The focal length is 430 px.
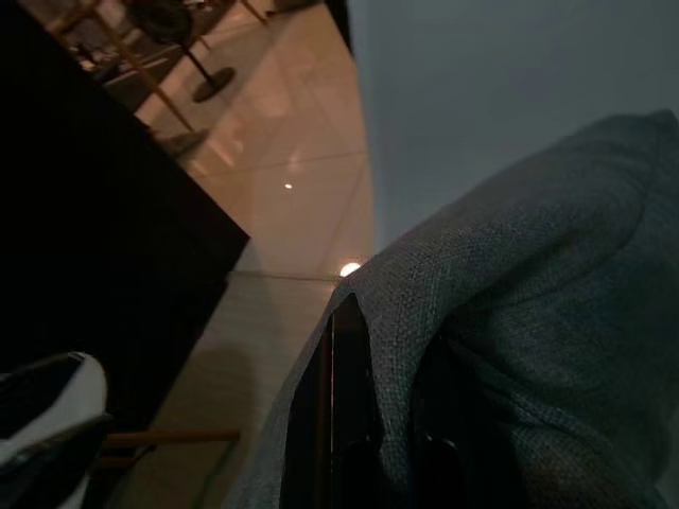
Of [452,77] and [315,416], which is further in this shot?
[452,77]

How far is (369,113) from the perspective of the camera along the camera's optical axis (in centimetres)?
43.8

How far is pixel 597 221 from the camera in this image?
0.357 ft

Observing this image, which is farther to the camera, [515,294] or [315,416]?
[515,294]

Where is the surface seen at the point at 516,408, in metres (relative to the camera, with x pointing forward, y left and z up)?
(0.089, -0.037, -0.034)

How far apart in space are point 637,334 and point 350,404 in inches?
3.38

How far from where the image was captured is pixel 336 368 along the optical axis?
0.078 metres

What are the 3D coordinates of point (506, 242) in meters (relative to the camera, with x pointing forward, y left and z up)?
(0.094, -0.037, 0.001)

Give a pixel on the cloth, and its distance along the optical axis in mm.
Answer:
(530, 351), 100 mm

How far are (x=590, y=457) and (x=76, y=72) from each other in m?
1.169

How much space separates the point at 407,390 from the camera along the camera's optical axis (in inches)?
2.89

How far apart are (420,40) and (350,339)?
36.5cm

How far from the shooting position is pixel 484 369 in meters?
0.095

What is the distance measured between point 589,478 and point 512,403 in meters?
0.018

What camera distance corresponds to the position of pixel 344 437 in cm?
6.7

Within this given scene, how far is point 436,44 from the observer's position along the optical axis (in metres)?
0.377

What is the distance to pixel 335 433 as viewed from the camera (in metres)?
0.068

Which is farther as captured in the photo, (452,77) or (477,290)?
(452,77)
